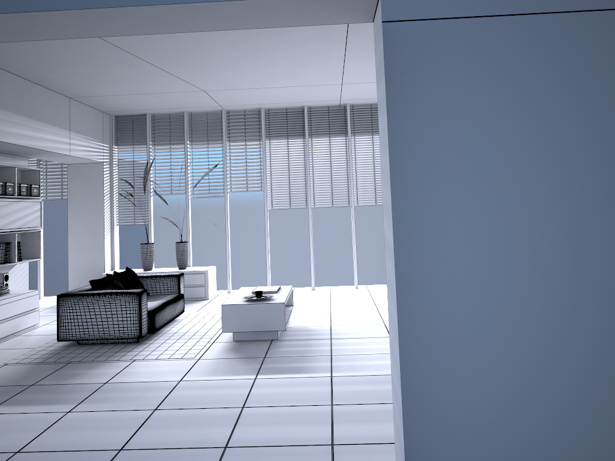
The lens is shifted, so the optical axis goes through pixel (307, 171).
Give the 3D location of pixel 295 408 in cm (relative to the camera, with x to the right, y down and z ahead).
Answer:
(-8, 158, 353)

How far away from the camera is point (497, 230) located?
2496 millimetres

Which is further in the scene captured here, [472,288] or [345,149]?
[345,149]

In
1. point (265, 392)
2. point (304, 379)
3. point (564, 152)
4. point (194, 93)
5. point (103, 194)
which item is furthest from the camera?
point (103, 194)

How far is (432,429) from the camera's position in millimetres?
2445

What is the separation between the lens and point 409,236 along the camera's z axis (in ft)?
8.24

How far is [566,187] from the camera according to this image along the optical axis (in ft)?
8.19

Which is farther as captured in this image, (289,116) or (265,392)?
(289,116)

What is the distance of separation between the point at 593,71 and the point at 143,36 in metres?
4.02

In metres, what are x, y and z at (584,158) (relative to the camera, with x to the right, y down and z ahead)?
(1.31, -0.06, 2.50)

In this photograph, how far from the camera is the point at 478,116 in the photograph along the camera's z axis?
2538 millimetres

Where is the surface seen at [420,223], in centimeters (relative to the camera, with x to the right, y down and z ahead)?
(54, 25, 251)

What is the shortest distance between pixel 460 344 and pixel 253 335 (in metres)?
3.36

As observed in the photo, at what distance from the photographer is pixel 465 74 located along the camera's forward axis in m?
2.55

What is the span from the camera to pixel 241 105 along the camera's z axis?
8.62 metres

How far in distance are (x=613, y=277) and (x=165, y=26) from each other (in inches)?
95.0

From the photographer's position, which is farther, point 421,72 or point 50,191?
point 50,191

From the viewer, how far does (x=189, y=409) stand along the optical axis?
360 cm

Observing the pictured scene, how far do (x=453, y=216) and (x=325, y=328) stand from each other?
3.70m

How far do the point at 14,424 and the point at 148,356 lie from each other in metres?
1.57

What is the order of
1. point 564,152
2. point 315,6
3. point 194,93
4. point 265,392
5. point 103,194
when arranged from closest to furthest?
point 315,6 < point 564,152 < point 265,392 < point 194,93 < point 103,194

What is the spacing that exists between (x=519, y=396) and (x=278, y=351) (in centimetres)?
290

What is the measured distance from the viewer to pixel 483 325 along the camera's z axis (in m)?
2.47
